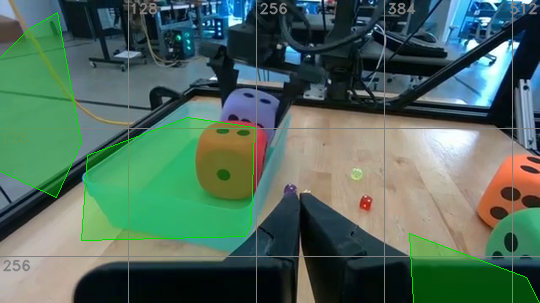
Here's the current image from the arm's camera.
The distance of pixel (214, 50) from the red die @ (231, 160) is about 162mm.
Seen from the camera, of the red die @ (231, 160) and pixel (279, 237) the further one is the red die @ (231, 160).
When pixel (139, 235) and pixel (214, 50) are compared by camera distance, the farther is pixel (214, 50).
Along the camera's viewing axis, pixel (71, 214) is 327mm out.
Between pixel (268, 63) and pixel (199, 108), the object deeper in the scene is pixel (199, 108).
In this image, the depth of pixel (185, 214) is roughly 265mm.
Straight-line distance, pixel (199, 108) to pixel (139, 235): 241mm.
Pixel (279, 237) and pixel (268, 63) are 321mm apart.
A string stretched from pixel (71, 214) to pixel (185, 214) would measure 170mm.
